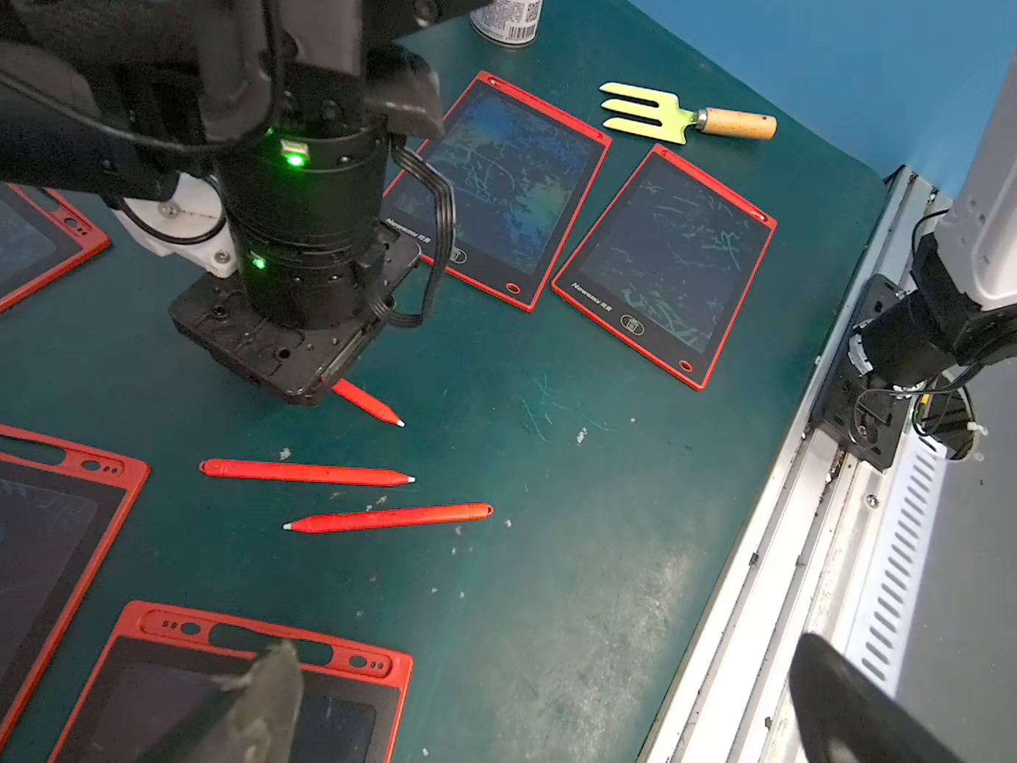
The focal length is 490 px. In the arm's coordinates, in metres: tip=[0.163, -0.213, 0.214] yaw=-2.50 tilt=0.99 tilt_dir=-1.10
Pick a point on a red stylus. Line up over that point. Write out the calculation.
Red stylus: at (477, 509)
Going straight down, the gripper lands at: (455, 655)
Offset right in the picture ≈ 0.007 m
Offset up in the picture ≈ 0.072 m
Picture right, in the arm's axes = (cos(yaw), sin(yaw)) = (cos(-2.50), sin(-2.50)) = (-0.801, -0.598)
Picture up, in the arm's axes = (-sin(yaw), cos(yaw)) = (0.598, -0.801)
Move = offset right × picture right + offset up × picture up = 0.007 × (-0.801, -0.598) + 0.072 × (0.598, -0.801) = (0.037, -0.062) m
Target = tip + move = (0.163, -0.213) + (0.037, -0.062) = (0.200, -0.275) m
Distance to move = √(0.037² + (-0.062)²) = 0.072 m
Already lined up (within 0.02 m)? 0.072 ≥ 0.02, so no
